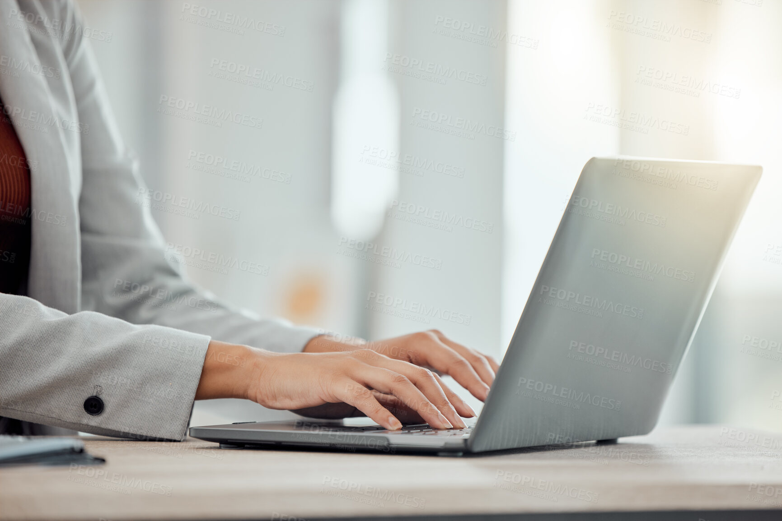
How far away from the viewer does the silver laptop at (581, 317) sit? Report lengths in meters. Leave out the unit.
0.61

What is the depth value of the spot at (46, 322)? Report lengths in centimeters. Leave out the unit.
68

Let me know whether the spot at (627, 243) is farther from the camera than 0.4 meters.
yep

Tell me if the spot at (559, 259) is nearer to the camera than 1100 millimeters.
yep

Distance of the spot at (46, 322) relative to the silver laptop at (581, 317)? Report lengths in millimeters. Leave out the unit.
353

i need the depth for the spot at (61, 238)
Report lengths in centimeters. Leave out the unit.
90

